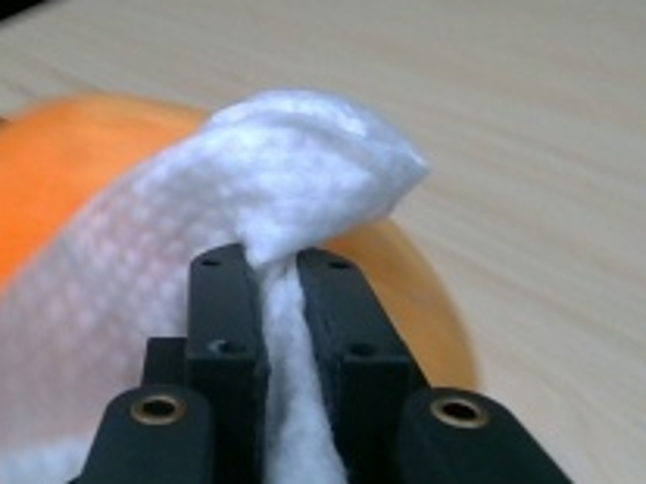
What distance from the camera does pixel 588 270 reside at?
25.4 centimetres

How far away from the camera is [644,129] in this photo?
31.8cm

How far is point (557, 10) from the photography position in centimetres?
41.8

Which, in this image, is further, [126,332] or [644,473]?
[644,473]

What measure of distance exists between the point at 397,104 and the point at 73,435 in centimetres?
27.4

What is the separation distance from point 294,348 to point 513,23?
36.3cm

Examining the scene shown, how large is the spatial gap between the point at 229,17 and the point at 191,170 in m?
0.367

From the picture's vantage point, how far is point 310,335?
9.2 centimetres

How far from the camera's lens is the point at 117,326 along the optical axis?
110 mm

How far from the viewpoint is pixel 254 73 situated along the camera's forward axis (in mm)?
389

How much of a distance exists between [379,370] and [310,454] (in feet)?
0.040

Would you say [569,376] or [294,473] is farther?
[569,376]

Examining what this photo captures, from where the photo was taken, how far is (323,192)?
0.399 ft

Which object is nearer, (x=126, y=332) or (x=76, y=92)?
(x=126, y=332)

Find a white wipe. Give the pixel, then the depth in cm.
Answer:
[163, 282], 11.5 cm

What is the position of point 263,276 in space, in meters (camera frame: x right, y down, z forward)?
(-0.010, 0.005, 0.107)

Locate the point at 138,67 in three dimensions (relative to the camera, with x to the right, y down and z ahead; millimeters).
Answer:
(-114, -108, 408)

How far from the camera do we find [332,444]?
79 mm
